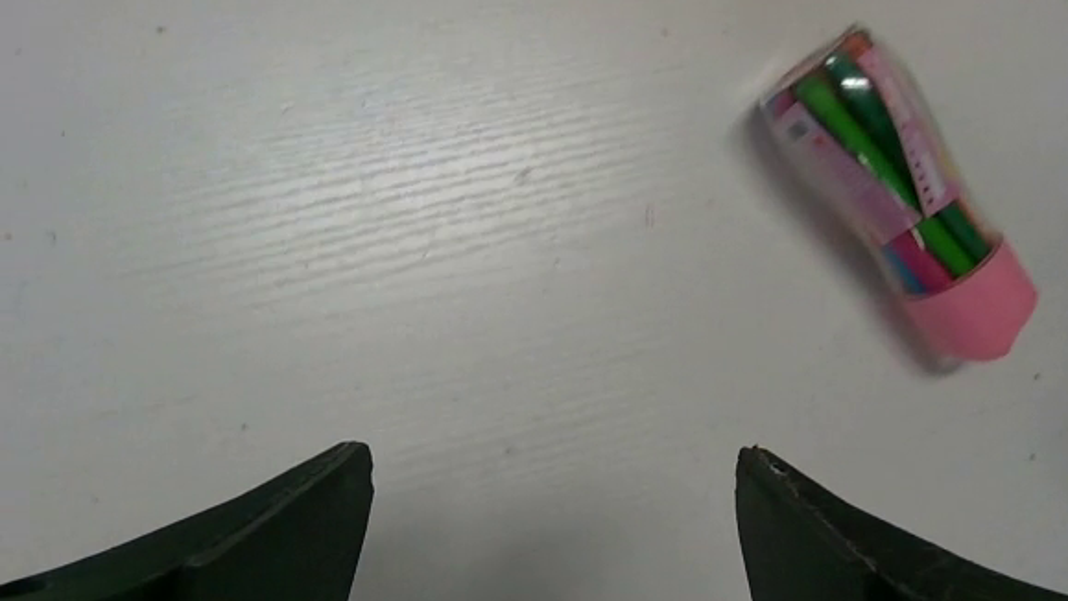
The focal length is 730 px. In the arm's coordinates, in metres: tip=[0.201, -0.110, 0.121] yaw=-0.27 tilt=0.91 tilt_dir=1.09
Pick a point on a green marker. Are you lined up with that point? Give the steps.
Green marker: at (814, 91)
Going straight down, the gripper lands at: (481, 425)
Gap right in the picture ≈ 0.105 m
Gap up in the picture ≈ 0.112 m
Picture right, in the arm's axes = (cos(yaw), sin(yaw)) = (cos(-0.27), sin(-0.27)) = (0.964, -0.267)
Picture up, in the arm's axes = (-sin(yaw), cos(yaw)) = (0.267, 0.964)
Move = gap right × picture right + gap up × picture up = 0.105 × (0.964, -0.267) + 0.112 × (0.267, 0.964) = (0.131, 0.080) m
Target = tip + move = (0.201, -0.110) + (0.131, 0.080) = (0.332, -0.030) m
Length of the move = √(0.131² + 0.080²) = 0.153 m
Lined up (within 0.02 m)? 0.153 ≥ 0.02, so no
